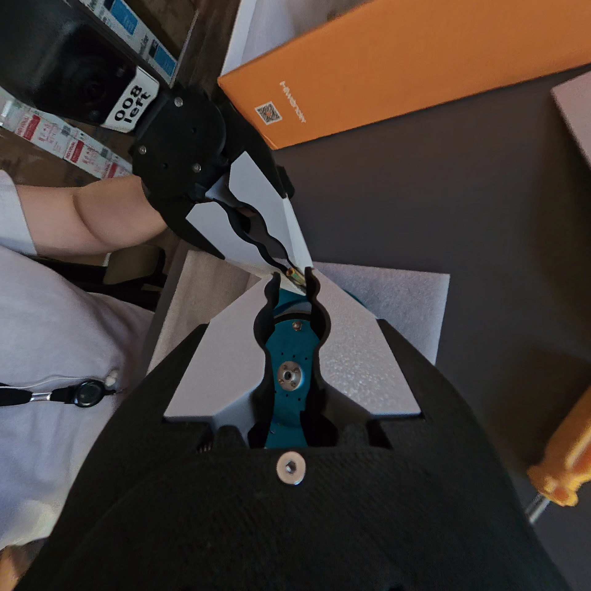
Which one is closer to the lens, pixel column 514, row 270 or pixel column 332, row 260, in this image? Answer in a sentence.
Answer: Pixel column 514, row 270 sits closer.
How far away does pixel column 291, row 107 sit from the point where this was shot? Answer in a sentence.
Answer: Pixel column 291, row 107 sits about 22.6cm away.
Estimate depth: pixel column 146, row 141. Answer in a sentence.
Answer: That's 17.0cm.
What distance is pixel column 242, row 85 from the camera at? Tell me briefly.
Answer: 21.0cm from the camera.
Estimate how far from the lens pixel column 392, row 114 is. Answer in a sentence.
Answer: It's roughly 21.7cm from the lens.
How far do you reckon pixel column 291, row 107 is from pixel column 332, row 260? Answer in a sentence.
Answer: It's about 14.6cm.
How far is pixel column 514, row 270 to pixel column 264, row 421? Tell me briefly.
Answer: Looks like 18.7cm.
